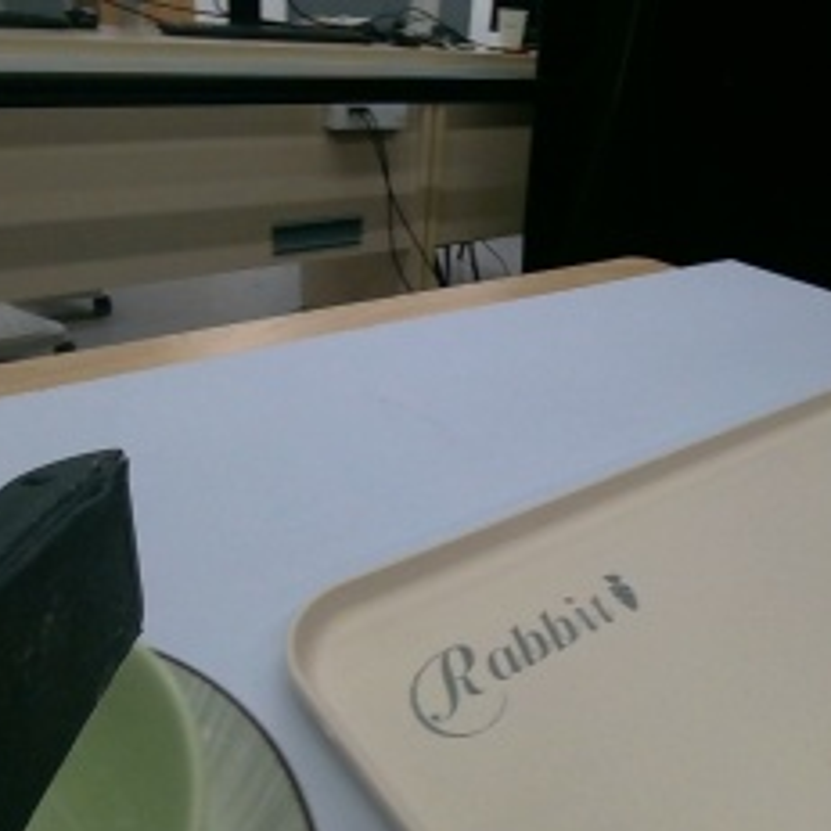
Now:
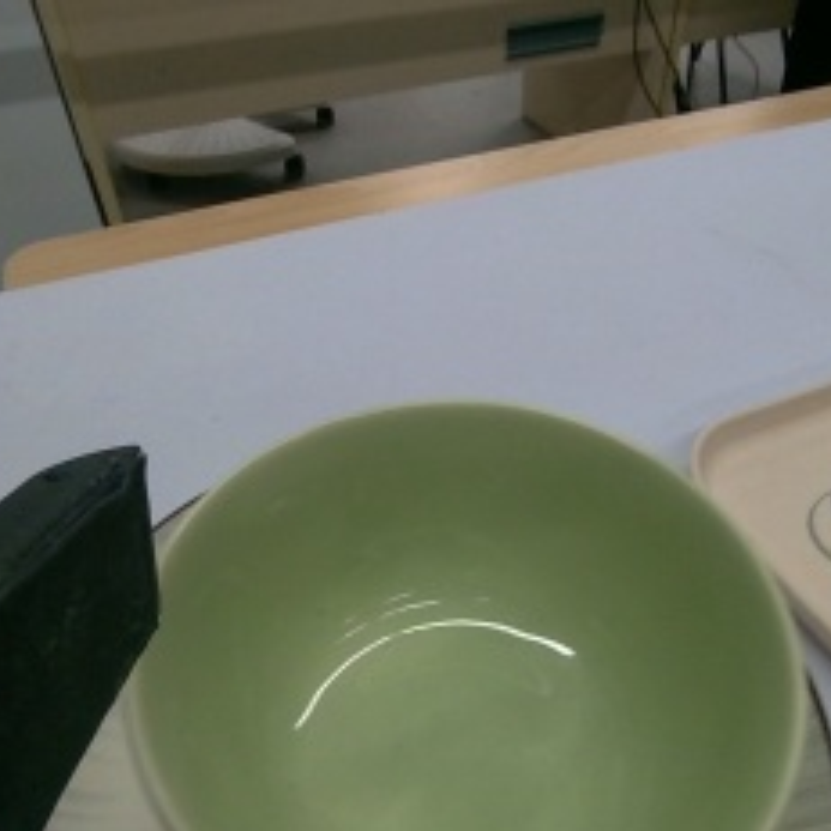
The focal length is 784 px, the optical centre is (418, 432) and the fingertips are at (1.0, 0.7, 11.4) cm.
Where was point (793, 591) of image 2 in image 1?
[370, 772]
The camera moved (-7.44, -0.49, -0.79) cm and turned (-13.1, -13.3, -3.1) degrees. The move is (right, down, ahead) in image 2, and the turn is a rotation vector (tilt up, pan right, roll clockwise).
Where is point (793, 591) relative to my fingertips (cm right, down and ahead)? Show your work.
In image 1: (370, 772)
Lens distortion: small
Corrected for the turn = (370, 772) rotated by (13.1, 13.3, 3.1) degrees = (538, 579)
Shift in x = 538 - 793 = -255 px
Pixels from centre = 538 - 418 = 120 px
Depth = (focal length * move right - pixels from centre * move ahead) / shift = (784 * (-7.44) - 120 * (-0.79)) / (-255) = (-5832.96 - (-94.8)) / (-255) = -5738.16 / (-255) = 22.5 cm
Right of the camera = (x - centre x) * depth / focal length = (793 - 418) * 22.5 / 784 = 10.8 cm
Down from the camera = (y - centre y) * depth / focal length = (591 - 432) * 22.5 / 784 = 4.6 cm
Offset = (right, down, depth) - fingertips = (10.8, 4.6, 22.5) - (1.0, 0.7, 11.4) = (9.8, 3.9, 11.1) cm
Between the fingers? no
